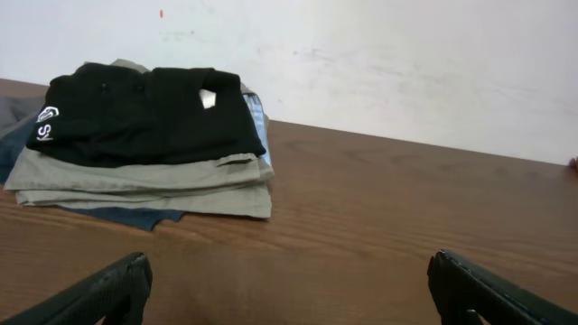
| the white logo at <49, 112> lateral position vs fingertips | 243 millimeters to the left |
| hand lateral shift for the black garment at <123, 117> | 183 millimeters to the left |
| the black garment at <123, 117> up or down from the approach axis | down |
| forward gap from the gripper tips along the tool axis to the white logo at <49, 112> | 213 millimeters |
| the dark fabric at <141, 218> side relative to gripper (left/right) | left |
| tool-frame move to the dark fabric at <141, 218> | 162 millimeters to the left; 120 millimeters down; 186 millimeters forward |
